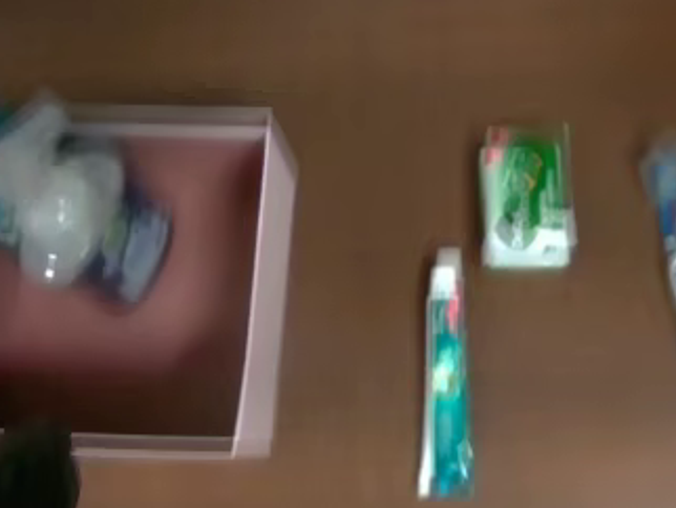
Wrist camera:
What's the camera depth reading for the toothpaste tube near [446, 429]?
around 43.1 cm

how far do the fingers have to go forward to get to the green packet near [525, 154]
around 38.1 cm

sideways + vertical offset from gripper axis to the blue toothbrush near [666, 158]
18.7 cm to the right, 10.0 cm down

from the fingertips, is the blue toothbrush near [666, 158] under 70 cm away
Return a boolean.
true

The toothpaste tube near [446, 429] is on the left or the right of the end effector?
right

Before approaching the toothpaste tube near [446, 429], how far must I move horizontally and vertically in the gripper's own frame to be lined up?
2.7 cm to the right, 23.7 cm down

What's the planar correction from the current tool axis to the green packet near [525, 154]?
8.5 cm to the right, 9.5 cm down

